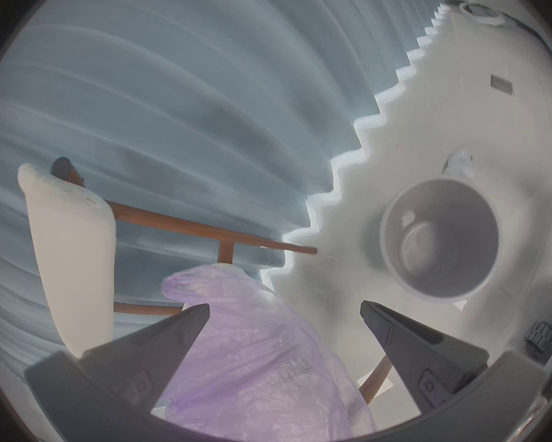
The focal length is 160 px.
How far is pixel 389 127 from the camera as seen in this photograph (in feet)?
1.752

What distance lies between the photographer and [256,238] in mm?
437

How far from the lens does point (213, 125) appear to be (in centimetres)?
35.8

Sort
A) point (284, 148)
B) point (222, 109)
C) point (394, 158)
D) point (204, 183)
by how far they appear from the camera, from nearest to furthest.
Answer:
point (222, 109) < point (204, 183) < point (284, 148) < point (394, 158)

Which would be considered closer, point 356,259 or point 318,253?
point 356,259

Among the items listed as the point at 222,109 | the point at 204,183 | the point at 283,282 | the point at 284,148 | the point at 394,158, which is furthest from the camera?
the point at 283,282

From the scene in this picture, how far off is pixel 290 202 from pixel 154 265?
0.524m

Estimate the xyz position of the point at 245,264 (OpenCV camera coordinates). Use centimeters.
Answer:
(-12.2, 17.3, 63.4)

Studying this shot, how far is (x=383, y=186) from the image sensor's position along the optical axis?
510mm

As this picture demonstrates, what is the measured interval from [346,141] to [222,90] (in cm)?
47.3

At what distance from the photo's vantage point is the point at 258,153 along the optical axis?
1.504 ft

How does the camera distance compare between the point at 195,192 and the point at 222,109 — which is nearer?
the point at 222,109

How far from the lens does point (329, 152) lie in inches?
24.50

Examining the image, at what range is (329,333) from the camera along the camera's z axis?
1.619 ft

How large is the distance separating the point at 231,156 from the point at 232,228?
25.0 centimetres

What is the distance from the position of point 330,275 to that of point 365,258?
143mm

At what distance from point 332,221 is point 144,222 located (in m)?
0.601

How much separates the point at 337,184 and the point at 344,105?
33.8 centimetres

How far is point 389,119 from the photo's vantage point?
54.0 centimetres

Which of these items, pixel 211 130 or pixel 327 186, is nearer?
pixel 211 130

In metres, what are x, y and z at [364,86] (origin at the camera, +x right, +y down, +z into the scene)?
(0.327, -0.511, 0.459)

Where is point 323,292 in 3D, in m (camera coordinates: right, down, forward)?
(0.178, 0.269, 0.566)

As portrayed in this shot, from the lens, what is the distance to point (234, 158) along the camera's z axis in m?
0.452
